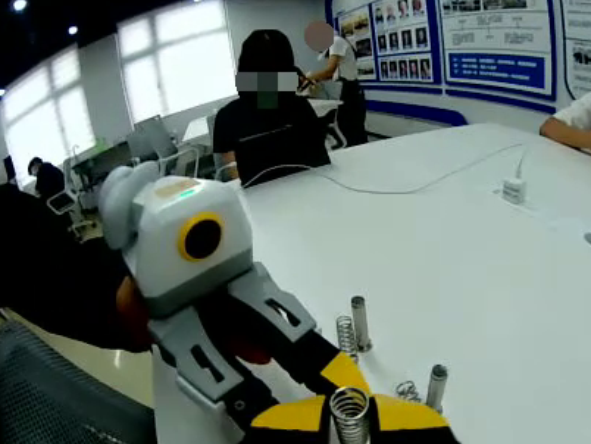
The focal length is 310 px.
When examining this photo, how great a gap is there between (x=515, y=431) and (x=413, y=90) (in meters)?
3.523

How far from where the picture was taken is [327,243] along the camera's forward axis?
0.436 m

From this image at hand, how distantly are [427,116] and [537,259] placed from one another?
315.9cm

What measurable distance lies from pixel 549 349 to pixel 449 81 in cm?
299.4

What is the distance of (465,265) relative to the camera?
32.6cm

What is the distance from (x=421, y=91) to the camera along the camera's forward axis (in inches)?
116.22

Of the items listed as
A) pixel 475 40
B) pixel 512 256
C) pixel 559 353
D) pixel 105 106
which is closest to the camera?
pixel 559 353

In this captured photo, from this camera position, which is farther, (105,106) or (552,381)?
(105,106)

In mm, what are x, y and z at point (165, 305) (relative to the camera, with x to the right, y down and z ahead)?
(-74, 44, 157)

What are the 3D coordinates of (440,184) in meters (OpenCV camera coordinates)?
(0.274, -0.077, 0.545)

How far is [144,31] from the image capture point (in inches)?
138.89

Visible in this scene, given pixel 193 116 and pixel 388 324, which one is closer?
pixel 388 324

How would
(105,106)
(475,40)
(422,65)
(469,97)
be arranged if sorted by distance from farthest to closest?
(105,106) → (422,65) → (469,97) → (475,40)

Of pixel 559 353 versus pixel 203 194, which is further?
pixel 559 353

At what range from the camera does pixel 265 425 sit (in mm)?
75

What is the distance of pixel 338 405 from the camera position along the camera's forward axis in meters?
0.106

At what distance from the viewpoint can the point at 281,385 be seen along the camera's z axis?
9.53 inches

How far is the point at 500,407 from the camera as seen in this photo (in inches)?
6.50

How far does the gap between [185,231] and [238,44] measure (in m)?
4.842

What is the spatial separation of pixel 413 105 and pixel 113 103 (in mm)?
4113

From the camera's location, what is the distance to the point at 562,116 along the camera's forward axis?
2.346 ft

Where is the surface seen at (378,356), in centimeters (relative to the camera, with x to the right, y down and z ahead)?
(7.1, 11.9, 24.7)

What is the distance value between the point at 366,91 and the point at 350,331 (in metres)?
4.255
